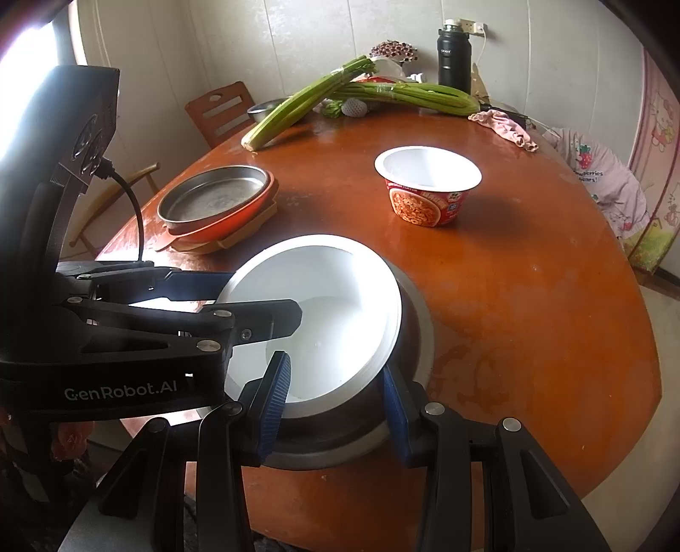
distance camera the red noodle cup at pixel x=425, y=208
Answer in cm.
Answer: Estimated at 22.7 centimetres.
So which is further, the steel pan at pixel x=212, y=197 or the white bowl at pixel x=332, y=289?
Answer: I think the steel pan.
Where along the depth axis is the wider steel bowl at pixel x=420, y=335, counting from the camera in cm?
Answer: Looks like 13.1 centimetres.
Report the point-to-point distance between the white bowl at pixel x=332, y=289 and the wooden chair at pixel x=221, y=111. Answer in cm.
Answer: approx 138.3 centimetres
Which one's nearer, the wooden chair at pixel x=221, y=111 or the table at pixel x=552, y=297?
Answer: The table, I think.
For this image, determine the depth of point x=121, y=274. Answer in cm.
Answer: Around 10.6 centimetres.
